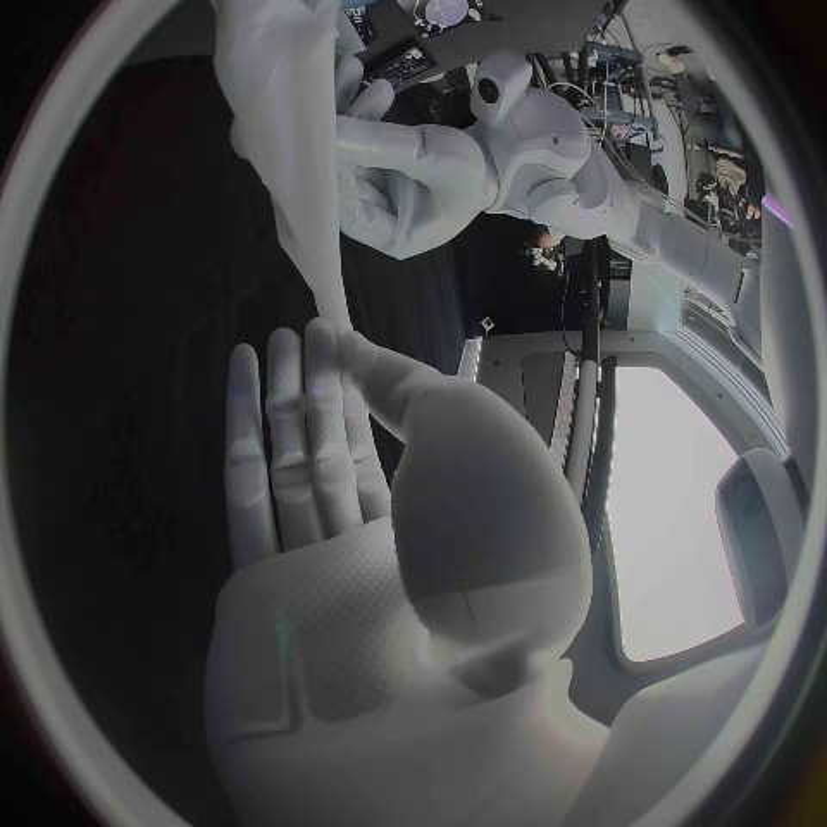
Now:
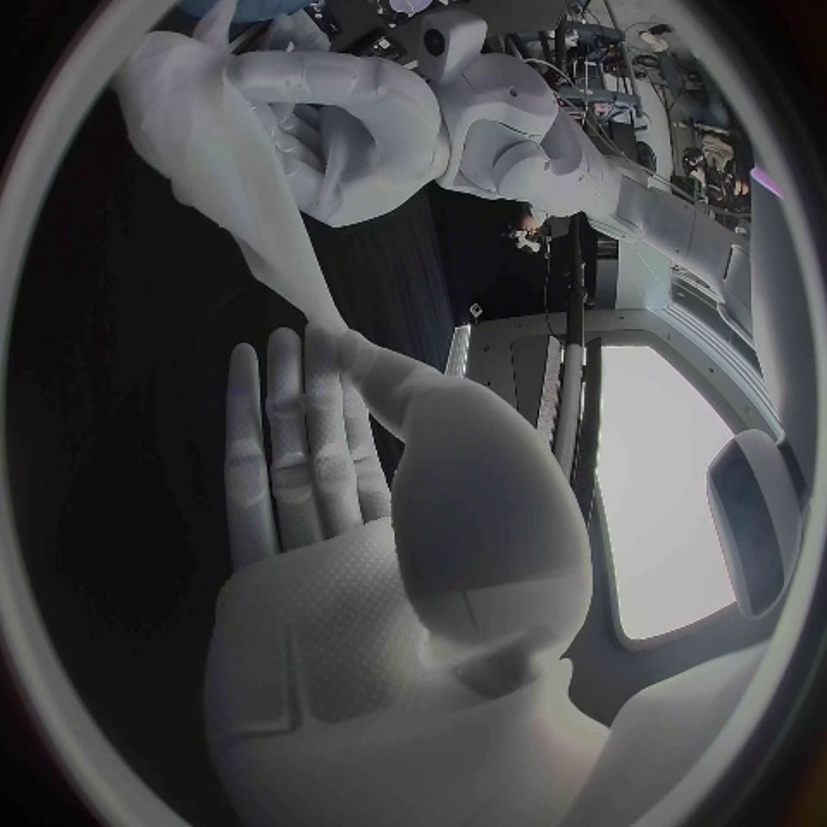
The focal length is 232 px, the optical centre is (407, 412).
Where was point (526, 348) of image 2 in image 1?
[537, 365]
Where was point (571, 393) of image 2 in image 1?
[585, 410]
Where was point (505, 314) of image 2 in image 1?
[517, 330]
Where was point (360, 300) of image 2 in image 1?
[377, 306]
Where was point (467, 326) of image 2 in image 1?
[478, 339]
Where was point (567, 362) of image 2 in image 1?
[582, 378]
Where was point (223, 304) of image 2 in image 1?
[243, 296]
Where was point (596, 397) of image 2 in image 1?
[610, 416]
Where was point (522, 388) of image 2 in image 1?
[531, 407]
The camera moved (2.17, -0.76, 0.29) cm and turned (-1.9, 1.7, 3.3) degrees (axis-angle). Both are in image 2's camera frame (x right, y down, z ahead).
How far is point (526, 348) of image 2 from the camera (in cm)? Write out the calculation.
Match in image 1: (537, 365)
Lens distortion: too large to triangulate
Depth ~ 242.4 cm
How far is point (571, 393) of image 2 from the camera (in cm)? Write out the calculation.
Match in image 1: (585, 410)
Lens distortion: too large to triangulate
Depth ~ 42.7 cm
